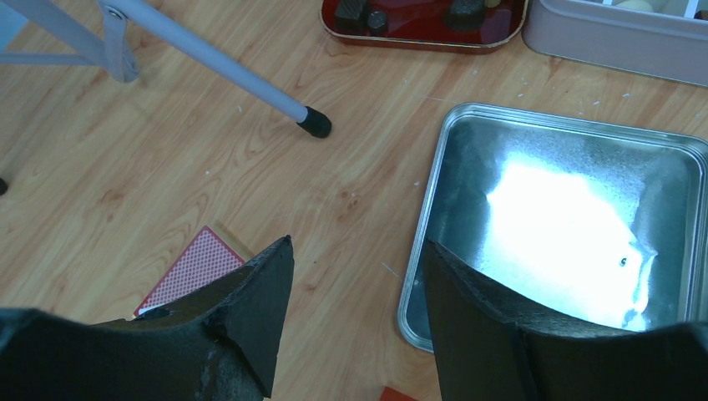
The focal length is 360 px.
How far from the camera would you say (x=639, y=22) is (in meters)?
0.228

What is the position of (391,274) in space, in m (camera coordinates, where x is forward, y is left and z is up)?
(0.272, -0.024, -0.053)

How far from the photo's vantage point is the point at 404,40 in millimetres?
299

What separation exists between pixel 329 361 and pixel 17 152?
14.94 inches

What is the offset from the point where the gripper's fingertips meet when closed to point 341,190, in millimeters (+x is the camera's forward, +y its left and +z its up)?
(144, 14, 28)

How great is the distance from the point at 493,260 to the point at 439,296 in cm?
15.8

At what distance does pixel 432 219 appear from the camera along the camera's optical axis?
27.3 cm

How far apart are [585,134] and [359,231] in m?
0.184

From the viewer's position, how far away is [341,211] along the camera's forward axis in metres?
0.290

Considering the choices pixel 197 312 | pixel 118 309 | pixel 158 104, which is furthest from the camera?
pixel 158 104

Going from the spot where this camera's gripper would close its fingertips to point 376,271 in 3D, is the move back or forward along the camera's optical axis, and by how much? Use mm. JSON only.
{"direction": "forward", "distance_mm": 125}

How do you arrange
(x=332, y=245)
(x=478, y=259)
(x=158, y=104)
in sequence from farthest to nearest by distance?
(x=158, y=104) → (x=332, y=245) → (x=478, y=259)

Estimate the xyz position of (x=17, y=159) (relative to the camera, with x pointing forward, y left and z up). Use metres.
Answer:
(0.361, 0.348, 0.045)

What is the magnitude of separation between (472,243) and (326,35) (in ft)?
0.732

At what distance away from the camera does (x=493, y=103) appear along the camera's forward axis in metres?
0.285

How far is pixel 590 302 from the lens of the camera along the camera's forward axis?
0.242 m

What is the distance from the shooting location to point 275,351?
0.116 m

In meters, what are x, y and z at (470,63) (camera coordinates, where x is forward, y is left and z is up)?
(0.295, -0.090, 0.115)

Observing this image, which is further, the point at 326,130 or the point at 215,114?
the point at 215,114

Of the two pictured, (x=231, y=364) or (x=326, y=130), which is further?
(x=326, y=130)

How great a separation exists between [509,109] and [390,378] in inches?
8.56

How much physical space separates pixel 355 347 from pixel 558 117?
0.226m

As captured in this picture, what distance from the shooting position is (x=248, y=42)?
341 mm

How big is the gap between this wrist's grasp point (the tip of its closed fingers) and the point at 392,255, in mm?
130

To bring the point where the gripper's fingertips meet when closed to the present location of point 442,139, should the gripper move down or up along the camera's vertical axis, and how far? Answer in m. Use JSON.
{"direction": "up", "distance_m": 0.068}

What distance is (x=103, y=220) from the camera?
0.329 m
